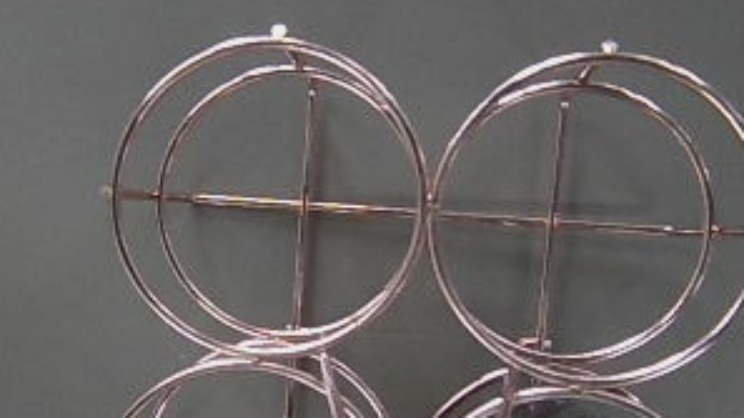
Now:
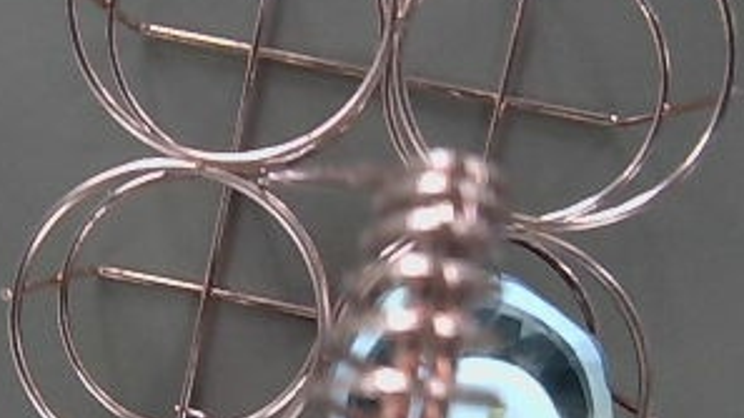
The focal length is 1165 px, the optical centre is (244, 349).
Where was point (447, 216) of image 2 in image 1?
moved
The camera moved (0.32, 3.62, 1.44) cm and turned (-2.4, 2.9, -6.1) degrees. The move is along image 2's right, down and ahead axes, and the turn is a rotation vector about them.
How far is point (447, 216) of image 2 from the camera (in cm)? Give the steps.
In image 1: it moved, so can't triangulate
Estimated depth ≈ 21.6 cm
